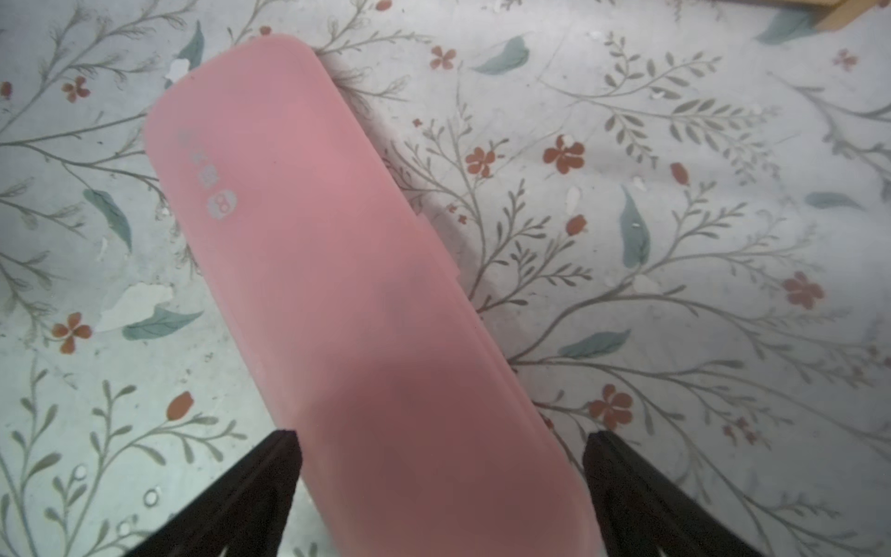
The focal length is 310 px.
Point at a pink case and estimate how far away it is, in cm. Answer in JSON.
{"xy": [437, 470], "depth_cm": 11.2}
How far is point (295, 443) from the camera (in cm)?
9.6
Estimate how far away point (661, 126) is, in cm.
13.7
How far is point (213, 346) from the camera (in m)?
0.125
